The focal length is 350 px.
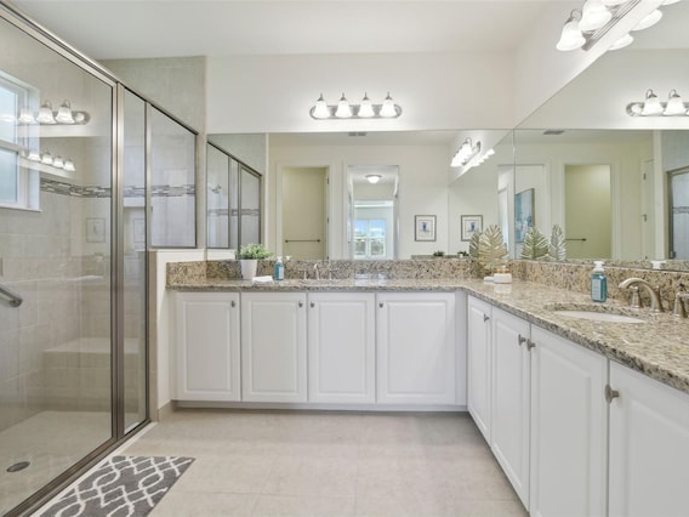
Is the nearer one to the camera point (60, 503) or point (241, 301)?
point (60, 503)

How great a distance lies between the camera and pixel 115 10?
228 centimetres

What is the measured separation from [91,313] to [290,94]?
2.03 meters

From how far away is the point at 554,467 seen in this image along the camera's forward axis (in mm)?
1092

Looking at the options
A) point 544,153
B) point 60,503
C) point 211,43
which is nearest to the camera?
point 60,503

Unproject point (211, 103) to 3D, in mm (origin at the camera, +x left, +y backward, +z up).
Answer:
(1051, -2841, 1231)

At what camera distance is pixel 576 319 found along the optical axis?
1134mm

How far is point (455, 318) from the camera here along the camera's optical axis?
7.24 feet

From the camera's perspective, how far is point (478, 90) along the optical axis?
267 cm

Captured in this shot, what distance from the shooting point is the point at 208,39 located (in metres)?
2.59

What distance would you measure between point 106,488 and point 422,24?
125 inches

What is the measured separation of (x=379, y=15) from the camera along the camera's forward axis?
2.26 metres

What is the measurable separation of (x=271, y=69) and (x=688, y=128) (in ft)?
8.53

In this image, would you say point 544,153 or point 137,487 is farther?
point 544,153

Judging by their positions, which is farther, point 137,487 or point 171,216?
point 171,216

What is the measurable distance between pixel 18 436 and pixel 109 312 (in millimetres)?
655

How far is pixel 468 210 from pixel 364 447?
1.85 m

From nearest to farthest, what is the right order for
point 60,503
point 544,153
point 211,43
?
point 60,503, point 544,153, point 211,43

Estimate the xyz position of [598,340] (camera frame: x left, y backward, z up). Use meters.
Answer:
(-0.65, -0.87, -0.21)

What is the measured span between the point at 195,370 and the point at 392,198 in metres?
1.88

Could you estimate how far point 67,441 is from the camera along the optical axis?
1.82m

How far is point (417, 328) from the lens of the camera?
2.22 m

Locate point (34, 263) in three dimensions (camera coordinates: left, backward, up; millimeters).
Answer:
(1588, -1870, -28)
